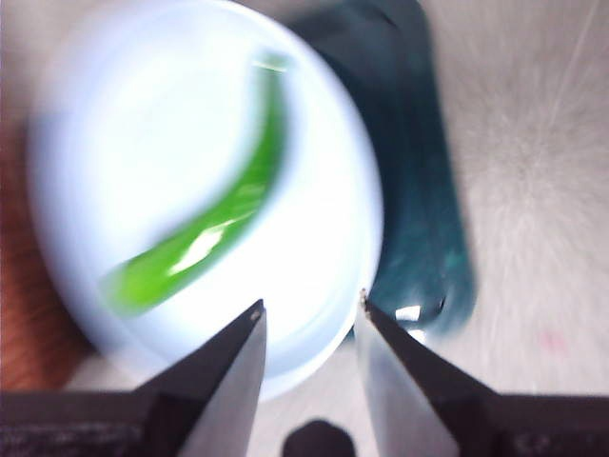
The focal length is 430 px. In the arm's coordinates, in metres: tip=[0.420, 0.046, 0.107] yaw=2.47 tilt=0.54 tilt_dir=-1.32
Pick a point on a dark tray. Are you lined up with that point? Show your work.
Dark tray: pixel (422, 189)
Going straight down, the gripper lands at: (395, 279)
Offset right in the image ~ 0.013 m
Offset up in the image ~ 0.043 m
Image right, in the arm's axes = (cos(yaw), sin(yaw)) = (cos(2.47), sin(2.47)) = (-0.783, 0.622)
Image up, in the arm's axes = (-sin(yaw), cos(yaw)) = (-0.622, -0.783)
Move = offset right * image right + offset up * image up = 0.013 * (-0.783, 0.622) + 0.043 * (-0.622, -0.783) = (-0.037, -0.026) m
New position = tip + move = (0.420, 0.046) + (-0.037, -0.026) = (0.383, 0.020) m
Distance to move = sqrt((-0.037)**2 + (-0.026)**2) = 0.045 m
Lined up (within 0.02 m)? 0.045 >= 0.02, so no
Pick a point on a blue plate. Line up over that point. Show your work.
Blue plate: pixel (313, 181)
Going straight down, the gripper lands at: (395, 279)
Offset right in the image ~ -0.039 m
Offset up in the image ~ 0.047 m
Image right, in the arm's axes = (cos(yaw), sin(yaw)) = (cos(2.47), sin(2.47)) = (-0.783, 0.622)
Image up, in the arm's axes = (-sin(yaw), cos(yaw)) = (-0.622, -0.783)
Move = offset right * image right + offset up * image up = -0.039 * (-0.783, 0.622) + 0.047 * (-0.622, -0.783) = (0.001, -0.061) m
New position = tip + move = (0.420, 0.046) + (0.001, -0.061) = (0.421, -0.015) m
Distance to move = sqrt(0.001**2 + (-0.061)**2) = 0.061 m
Lined up to begin with (within 0.02 m)? 0.061 >= 0.02, so no
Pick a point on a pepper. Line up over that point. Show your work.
Pepper: pixel (206, 224)
Going straight down, the gripper lands at: (395, 279)
Offset right in the image ~ -0.088 m
Offset up in the image ~ 0.026 m
Image right, in the arm's axes = (cos(yaw), sin(yaw)) = (cos(2.47), sin(2.47)) = (-0.783, 0.622)
Image up, in the arm's axes = (-sin(yaw), cos(yaw)) = (-0.622, -0.783)
Move = offset right * image right + offset up * image up = -0.088 * (-0.783, 0.622) + 0.026 * (-0.622, -0.783) = (0.053, -0.075) m
New position = tip + move = (0.420, 0.046) + (0.053, -0.075) = (0.473, -0.029) m
Distance to move = sqrt(0.053**2 + (-0.075)**2) = 0.092 m
Lined up to begin with (within 0.02 m)? 0.092 >= 0.02, so no
